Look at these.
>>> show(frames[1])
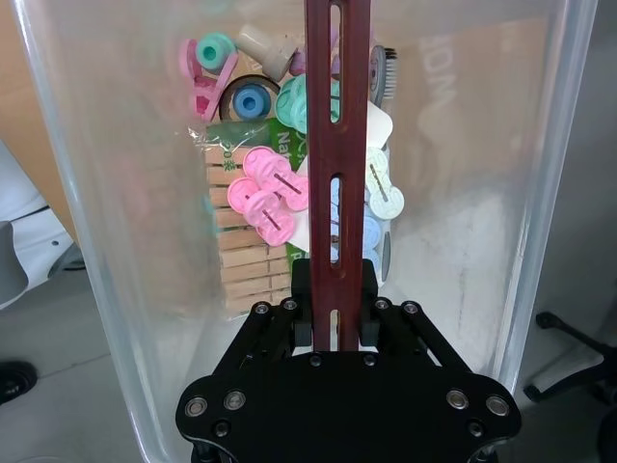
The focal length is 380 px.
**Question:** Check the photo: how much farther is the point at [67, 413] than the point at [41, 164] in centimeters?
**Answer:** 74.3 centimeters.

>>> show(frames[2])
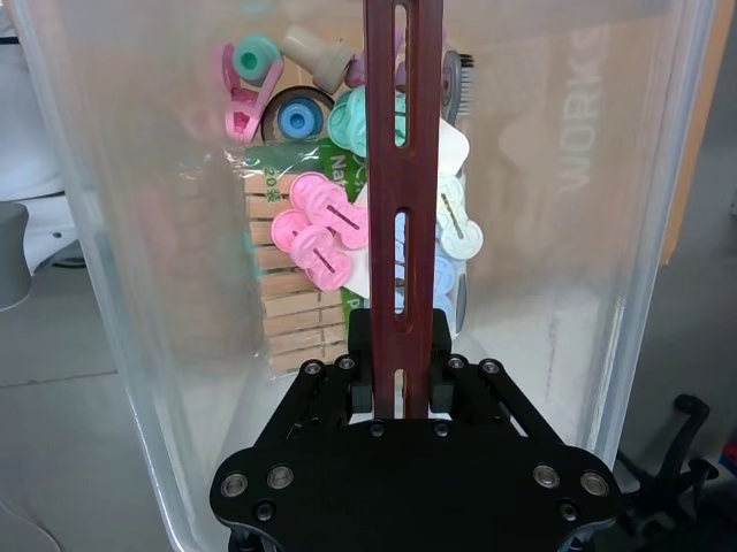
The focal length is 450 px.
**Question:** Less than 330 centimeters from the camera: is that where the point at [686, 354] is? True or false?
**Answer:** True.

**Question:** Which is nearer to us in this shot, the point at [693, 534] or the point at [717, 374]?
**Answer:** The point at [693, 534].

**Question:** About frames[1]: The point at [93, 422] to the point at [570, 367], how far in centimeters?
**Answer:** 178.6 centimeters.

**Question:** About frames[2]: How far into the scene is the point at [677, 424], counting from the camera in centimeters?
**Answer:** 156.7 centimeters.

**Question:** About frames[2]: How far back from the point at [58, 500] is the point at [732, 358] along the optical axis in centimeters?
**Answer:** 25.5 centimeters.

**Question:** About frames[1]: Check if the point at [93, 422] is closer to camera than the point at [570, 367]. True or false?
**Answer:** True.

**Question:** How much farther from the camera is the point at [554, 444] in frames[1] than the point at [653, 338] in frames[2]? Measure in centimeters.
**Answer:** 29.5 centimeters.

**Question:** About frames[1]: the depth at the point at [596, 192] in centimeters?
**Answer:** 124.0 centimeters.

